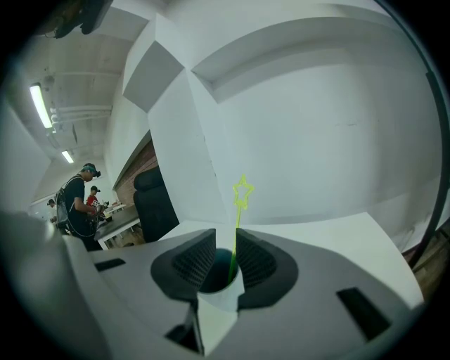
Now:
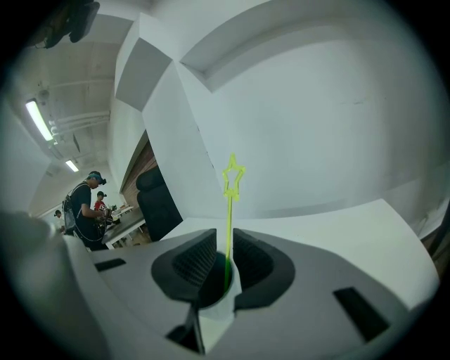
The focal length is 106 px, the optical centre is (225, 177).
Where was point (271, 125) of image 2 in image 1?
[270, 140]
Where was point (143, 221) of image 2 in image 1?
[138, 220]
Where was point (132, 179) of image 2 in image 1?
[128, 177]
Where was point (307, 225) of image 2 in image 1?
[297, 232]
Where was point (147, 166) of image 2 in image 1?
[145, 166]
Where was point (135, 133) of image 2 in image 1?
[137, 131]
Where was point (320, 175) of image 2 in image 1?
[311, 188]
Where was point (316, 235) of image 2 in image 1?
[304, 240]
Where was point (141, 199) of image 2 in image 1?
[138, 198]
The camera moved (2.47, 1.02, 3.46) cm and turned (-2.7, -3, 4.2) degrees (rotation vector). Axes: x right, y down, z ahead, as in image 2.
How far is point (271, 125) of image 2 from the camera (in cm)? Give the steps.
In image 1: (270, 140)
Lens distortion: too large to triangulate
Depth by eye ≈ 38.0 cm
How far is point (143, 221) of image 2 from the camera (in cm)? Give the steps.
In image 1: (138, 220)
Lens distortion: too large to triangulate
Depth by eye ≈ 93.4 cm
